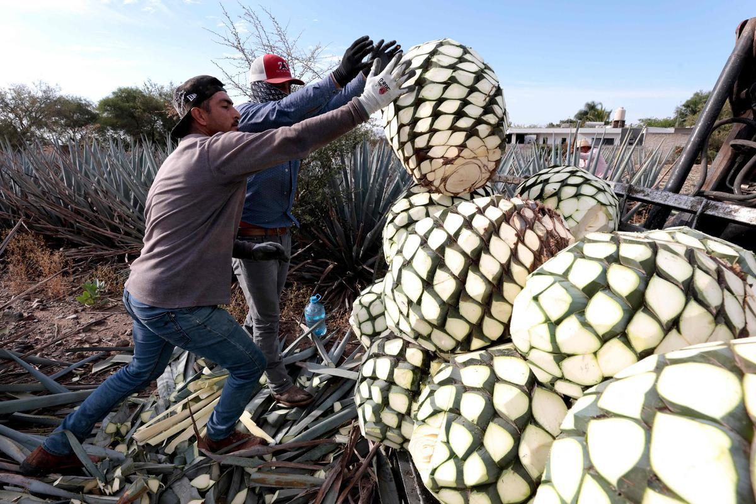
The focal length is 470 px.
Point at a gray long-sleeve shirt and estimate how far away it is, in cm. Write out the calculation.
Pixel: (214, 207)
Edge pixels: (132, 295), (352, 100)
Apparent size = √((352 - 132)² + (295 - 100)²) = 294 px
Actual size ≈ 111.2 cm
Distance = focal length × actual size / apparent size = 470 × 111.2 / 294 = 177.8 cm
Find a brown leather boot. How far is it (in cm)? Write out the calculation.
Pixel: (50, 463)
Edge pixels: (21, 464), (99, 461)
Apparent size = √((99 - 21)² + (464 - 461)²) = 78 px
Actual size ≈ 31.3 cm
Distance = focal length × actual size / apparent size = 470 × 31.3 / 78 = 188.6 cm
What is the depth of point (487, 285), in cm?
106.1
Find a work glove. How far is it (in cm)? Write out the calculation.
Pixel: (385, 84)
Edge pixels: (364, 108), (407, 61)
Apparent size = √((407 - 364)² + (108 - 61)²) = 64 px
Actual size ≈ 20.3 cm
Distance = focal length × actual size / apparent size = 470 × 20.3 / 64 = 149.1 cm
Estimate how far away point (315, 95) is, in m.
2.08
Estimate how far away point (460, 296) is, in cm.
107.4
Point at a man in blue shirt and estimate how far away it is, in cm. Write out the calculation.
Pixel: (282, 187)
Edge pixels: (273, 395), (358, 39)
Apparent size = √((358 - 273)² + (395 - 39)²) = 366 px
Actual size ≈ 178.2 cm
Distance = focal length × actual size / apparent size = 470 × 178.2 / 366 = 228.8 cm
